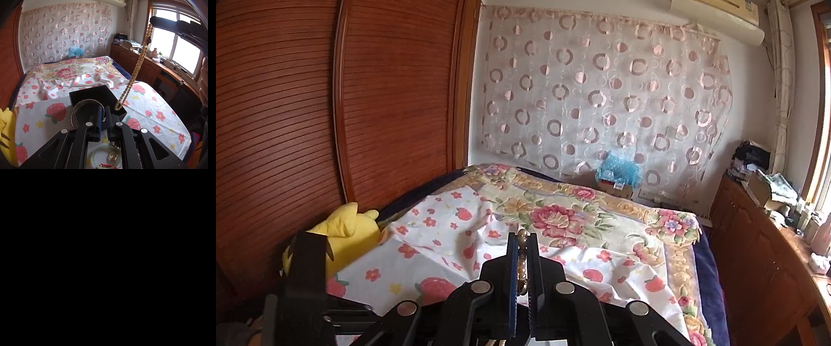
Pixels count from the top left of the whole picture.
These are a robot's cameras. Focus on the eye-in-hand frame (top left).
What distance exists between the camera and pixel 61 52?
5.221 ft

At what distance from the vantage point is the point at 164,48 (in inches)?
47.94

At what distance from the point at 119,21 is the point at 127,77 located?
5.952ft

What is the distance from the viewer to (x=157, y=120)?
245mm

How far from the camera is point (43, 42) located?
1186 mm

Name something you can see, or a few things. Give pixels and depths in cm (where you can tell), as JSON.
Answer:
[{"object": "bead necklace", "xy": [138, 62]}, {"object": "bed", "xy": [149, 104], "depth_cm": 31.1}, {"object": "silver bangle", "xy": [83, 111]}, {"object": "empty black box", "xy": [91, 93], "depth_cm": 26.1}]

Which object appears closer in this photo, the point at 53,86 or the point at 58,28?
the point at 53,86

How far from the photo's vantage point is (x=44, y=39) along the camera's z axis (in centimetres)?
115.0

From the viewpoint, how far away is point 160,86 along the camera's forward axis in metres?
1.400

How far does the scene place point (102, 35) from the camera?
5.664 feet

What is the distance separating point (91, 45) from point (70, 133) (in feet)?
6.862

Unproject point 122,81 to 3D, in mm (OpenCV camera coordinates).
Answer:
(166, -60, 712)

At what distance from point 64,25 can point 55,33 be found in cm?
27.7

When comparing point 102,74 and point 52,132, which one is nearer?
point 52,132

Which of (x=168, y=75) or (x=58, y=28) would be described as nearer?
(x=168, y=75)

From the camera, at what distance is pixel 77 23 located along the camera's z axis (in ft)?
4.261

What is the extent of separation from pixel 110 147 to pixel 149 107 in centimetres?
23.3

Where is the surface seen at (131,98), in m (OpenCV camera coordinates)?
(0.117, 0.043, 0.325)
